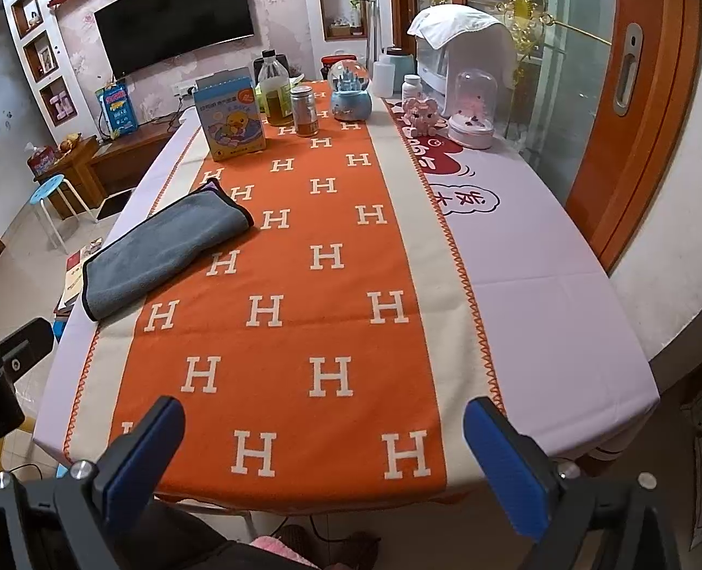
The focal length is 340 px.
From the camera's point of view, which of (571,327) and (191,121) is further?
(191,121)

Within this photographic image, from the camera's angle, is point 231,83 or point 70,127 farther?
point 70,127

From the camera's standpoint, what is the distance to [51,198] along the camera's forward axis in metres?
1.805

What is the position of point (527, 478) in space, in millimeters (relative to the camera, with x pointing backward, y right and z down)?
(-69, 49, 50)

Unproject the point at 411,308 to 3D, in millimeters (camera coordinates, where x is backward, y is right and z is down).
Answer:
(-396, 74, 27)

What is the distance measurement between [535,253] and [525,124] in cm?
56.7

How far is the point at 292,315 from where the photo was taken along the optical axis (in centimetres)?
39.5

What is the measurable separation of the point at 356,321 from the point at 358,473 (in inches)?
6.82

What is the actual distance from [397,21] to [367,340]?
5.766 feet

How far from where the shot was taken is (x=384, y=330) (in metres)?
0.378

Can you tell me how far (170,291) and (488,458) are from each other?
0.456m

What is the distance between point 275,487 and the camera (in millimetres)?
268

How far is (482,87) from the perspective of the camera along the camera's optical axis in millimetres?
574

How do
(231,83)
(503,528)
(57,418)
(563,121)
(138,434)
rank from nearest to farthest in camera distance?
(138,434)
(57,418)
(231,83)
(563,121)
(503,528)

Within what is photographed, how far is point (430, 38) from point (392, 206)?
1.512 ft

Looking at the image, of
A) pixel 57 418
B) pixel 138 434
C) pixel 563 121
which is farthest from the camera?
pixel 563 121

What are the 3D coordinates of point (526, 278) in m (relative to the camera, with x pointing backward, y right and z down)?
(-0.422, 0.248, -0.011)

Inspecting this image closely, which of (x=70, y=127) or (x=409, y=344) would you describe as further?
(x=70, y=127)

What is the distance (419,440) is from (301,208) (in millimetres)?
391

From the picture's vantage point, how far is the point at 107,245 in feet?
1.683

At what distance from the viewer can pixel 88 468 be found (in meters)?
0.057

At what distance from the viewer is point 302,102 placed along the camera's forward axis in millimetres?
640

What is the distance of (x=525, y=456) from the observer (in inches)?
2.95
